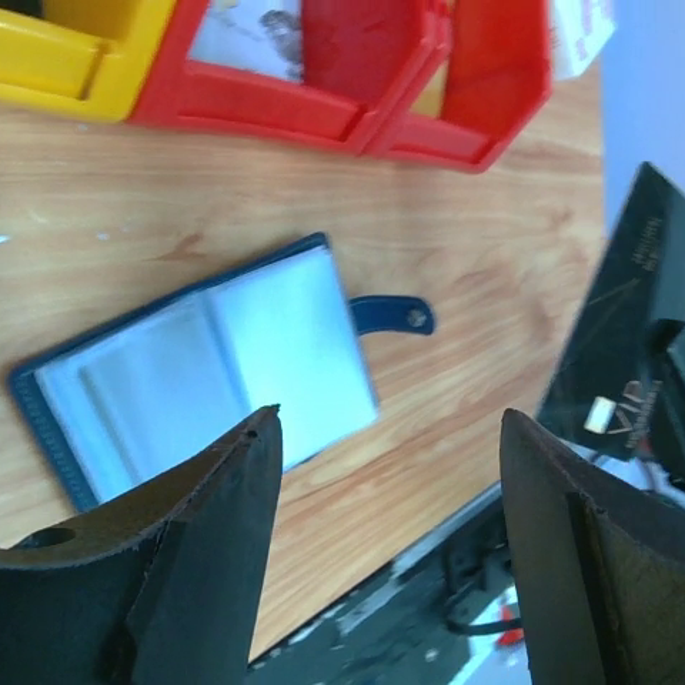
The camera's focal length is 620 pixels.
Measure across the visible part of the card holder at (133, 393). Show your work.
Actual span ≈ 18.2 cm
Edge pixels: (47, 459), (420, 299)
Span in the image = sqrt((420 - 47)^2 + (459 - 299)^2) = 406 px
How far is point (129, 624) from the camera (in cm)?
6.3
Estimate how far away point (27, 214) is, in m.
0.216
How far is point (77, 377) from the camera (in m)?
0.222
